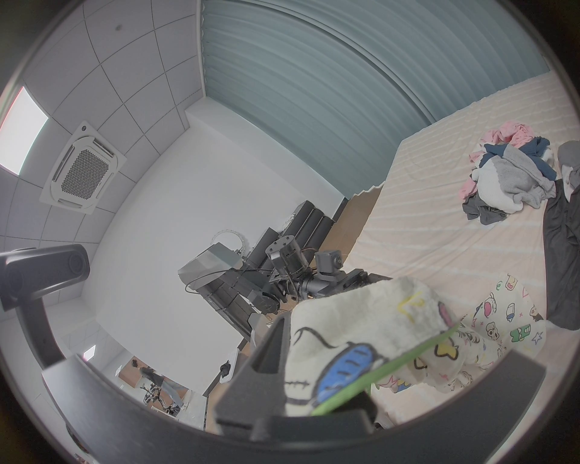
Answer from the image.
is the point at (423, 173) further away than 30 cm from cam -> yes
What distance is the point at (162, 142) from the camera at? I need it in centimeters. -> It's about 183.0 cm away.
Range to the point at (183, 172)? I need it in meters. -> 2.068 m from the camera.
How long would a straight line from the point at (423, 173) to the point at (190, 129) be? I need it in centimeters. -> Estimated: 320.1 cm.
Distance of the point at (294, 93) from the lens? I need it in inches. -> 51.6 in.
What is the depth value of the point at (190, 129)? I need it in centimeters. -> Somewhere near 212.3 cm.
